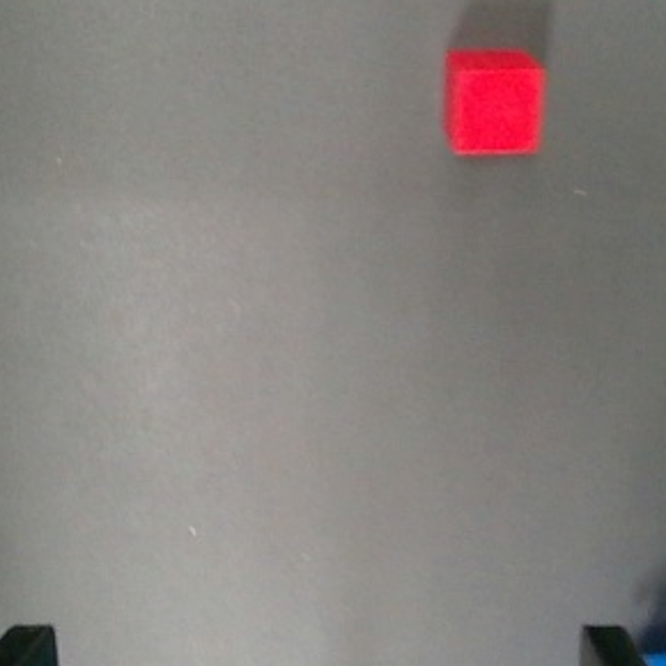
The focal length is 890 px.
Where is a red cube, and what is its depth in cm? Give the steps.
Location: (494, 83)
Edges: (494, 49), (494, 152)
Span in pixels = 152 - 49 = 103 px
Physical span: about 4.3 cm
Depth = focal length * physical span / span in pixels = 890 * 4.3 / 103 = 37.2 cm
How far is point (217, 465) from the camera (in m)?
0.501
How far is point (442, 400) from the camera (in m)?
0.488
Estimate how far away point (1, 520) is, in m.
0.512
